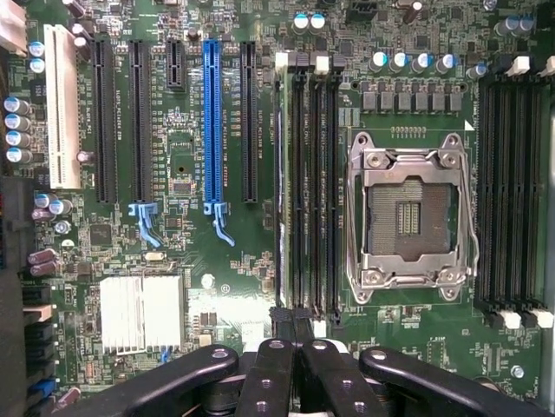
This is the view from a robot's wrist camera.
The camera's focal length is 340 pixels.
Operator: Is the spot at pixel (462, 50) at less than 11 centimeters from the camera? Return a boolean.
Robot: False
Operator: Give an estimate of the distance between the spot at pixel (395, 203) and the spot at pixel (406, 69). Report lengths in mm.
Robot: Somewhere around 81 millimeters.
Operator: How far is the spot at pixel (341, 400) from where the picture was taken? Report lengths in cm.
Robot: 7.6 centimeters, roughly.
